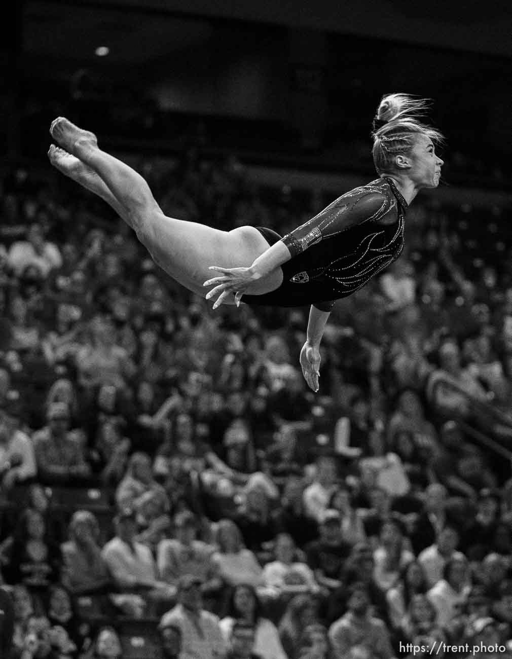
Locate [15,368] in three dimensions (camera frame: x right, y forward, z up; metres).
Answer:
(-1.88, 17.95, -0.30)

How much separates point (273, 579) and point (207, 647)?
1.83 metres

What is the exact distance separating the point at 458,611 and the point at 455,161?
57.2 feet

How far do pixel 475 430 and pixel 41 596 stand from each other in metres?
8.11

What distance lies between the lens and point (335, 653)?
14.2 meters

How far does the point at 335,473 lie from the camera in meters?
17.9

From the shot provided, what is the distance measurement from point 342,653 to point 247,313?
739 cm

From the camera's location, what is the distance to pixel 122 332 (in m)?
18.8

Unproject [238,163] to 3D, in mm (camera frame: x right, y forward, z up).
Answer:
(-220, 28031, 2026)

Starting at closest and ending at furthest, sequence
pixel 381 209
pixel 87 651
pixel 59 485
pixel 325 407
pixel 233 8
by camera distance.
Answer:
pixel 381 209
pixel 87 651
pixel 59 485
pixel 325 407
pixel 233 8

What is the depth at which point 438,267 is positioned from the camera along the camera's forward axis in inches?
1074

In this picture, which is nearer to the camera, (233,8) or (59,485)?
(59,485)

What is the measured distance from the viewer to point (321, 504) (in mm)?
17109

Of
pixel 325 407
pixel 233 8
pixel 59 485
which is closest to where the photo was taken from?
pixel 59 485

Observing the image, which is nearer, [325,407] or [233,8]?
[325,407]

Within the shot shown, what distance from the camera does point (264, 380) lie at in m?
19.2

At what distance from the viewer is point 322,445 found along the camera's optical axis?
1906cm

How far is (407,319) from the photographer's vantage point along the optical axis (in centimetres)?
2264

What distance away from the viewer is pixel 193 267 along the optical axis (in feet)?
27.5

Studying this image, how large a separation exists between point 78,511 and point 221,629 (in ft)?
5.17

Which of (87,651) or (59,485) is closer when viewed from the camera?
(87,651)

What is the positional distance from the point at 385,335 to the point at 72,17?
12.5m

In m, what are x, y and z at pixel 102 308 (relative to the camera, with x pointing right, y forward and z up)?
(-1.31, 19.48, 0.18)
